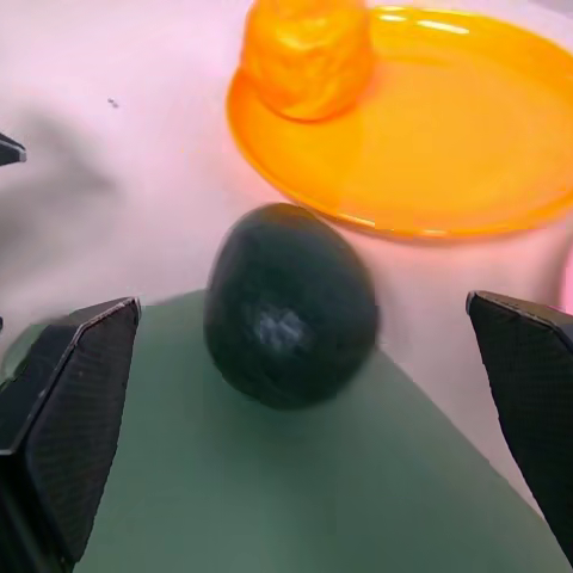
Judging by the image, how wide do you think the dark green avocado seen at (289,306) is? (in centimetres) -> around 6.0 cm
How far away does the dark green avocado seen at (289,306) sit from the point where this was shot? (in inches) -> around 5.4 in
